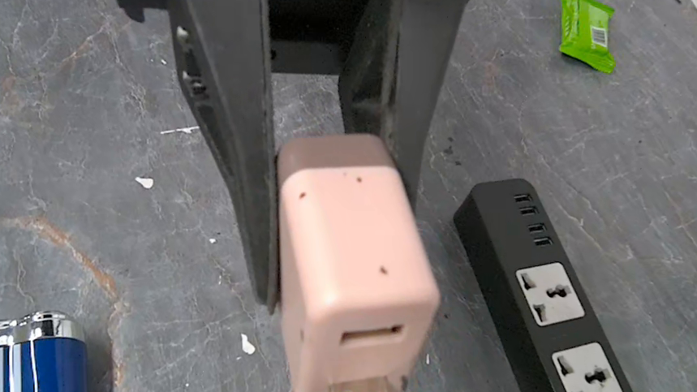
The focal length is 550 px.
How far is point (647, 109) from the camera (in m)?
0.484
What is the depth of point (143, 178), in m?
0.336
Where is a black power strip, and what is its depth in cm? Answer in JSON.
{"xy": [574, 385], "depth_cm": 29.8}
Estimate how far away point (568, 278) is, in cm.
33.3
